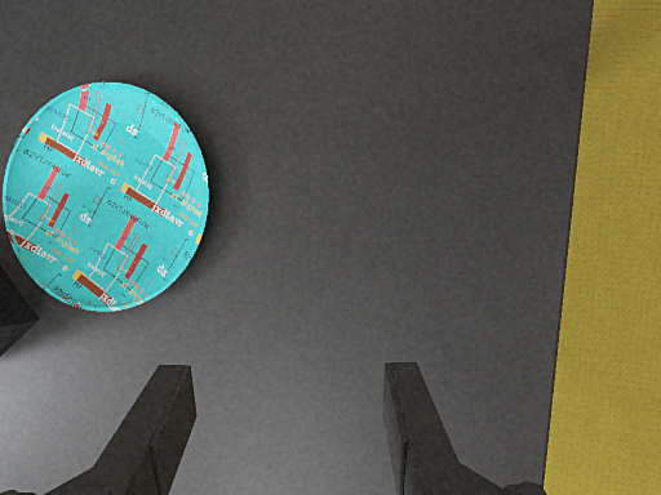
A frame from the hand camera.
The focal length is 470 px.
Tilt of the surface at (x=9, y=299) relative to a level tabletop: 90°
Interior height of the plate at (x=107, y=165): 1.0 cm
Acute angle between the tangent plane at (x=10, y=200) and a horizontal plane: 37°
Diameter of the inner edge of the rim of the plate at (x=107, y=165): 14.4 cm
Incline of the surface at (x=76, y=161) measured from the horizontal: 0°
